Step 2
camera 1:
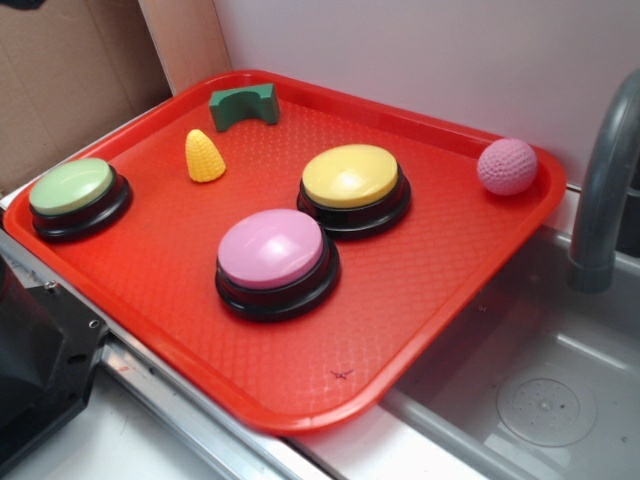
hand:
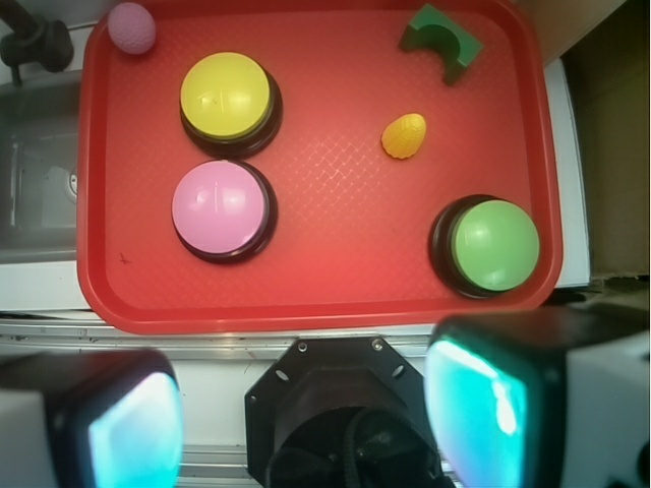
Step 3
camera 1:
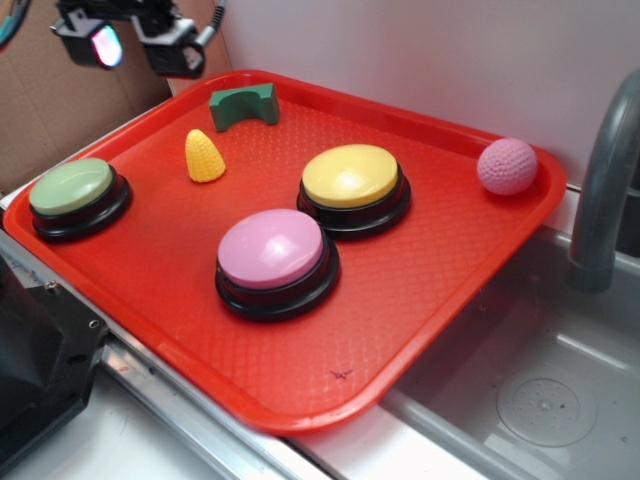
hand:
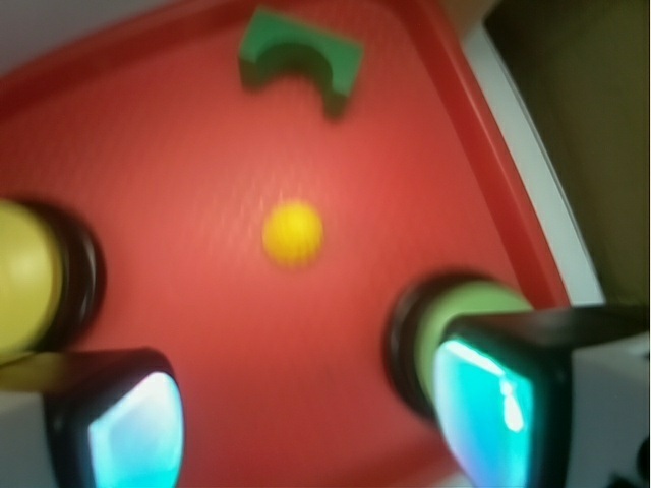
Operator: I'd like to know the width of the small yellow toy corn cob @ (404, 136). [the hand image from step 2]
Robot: About 41 mm across.
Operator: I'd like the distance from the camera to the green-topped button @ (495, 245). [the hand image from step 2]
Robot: Maybe 252 mm.
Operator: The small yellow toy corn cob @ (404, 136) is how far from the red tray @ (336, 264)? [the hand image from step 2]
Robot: Somewhere around 118 mm.
